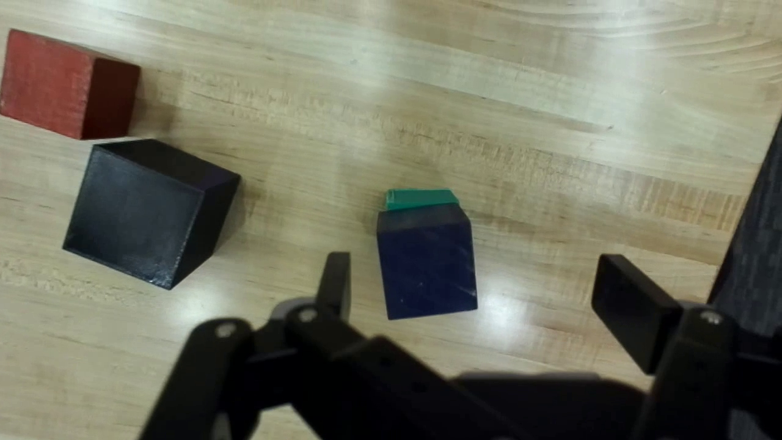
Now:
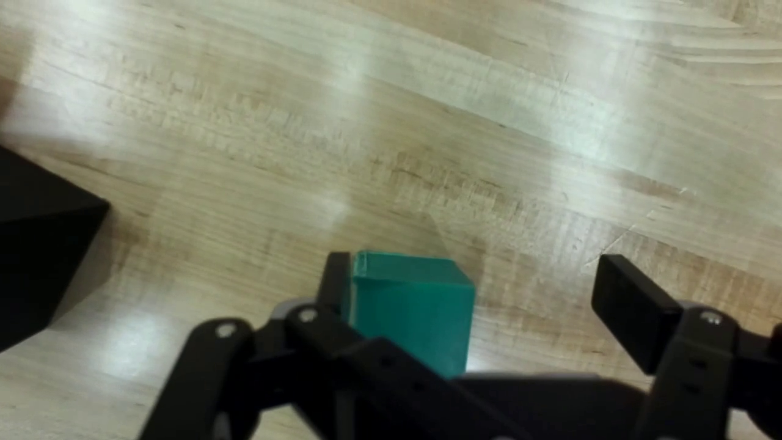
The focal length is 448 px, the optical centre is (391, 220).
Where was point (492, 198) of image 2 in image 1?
[481, 146]
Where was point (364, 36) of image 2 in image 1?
[386, 49]
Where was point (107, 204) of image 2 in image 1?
[238, 176]
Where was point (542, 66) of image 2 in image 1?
[507, 54]
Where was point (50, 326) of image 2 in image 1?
[214, 254]
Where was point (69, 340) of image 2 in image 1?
[226, 262]
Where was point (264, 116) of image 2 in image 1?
[328, 110]
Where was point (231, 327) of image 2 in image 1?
on the gripper
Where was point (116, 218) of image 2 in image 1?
[245, 184]
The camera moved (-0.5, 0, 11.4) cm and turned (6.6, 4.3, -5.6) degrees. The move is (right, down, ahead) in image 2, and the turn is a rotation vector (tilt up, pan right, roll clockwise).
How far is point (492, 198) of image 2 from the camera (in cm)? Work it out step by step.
Same point in image 1: (481, 146)
Lens distortion: small
With the camera's turn undone = (481, 146) rotated by (-6.6, -4.3, 5.6) degrees = (450, 206)
Disparity in x = 450 - 492 = -42 px
Pixels from centre = 450 - 391 = 59 px
Depth = (focal length · move right - pixels from centre · move ahead) / disparity = (448 · (-0.5) - 59 · 11.4) / (-42) = (-224 - 672.6) / (-42) = -896.6 / (-42) = 21.3 cm
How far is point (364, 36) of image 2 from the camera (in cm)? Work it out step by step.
Same point in image 1: (386, 49)
Lens distortion: small
With the camera's turn undone = (386, 49) rotated by (-6.6, -4.3, 5.6) degrees = (367, 104)
Disparity in y = 104 - 36 = 68 px
Pixels from centre = 104 - 220 = -116 px
Depth = (focal length · move down - pixels from centre · move ahead) / disparity = (448 · 0 - (-116) · 11.4) / 68 = (0 - (-1322.4)) / 68 = 1322.4 / 68 = 19.4 cm
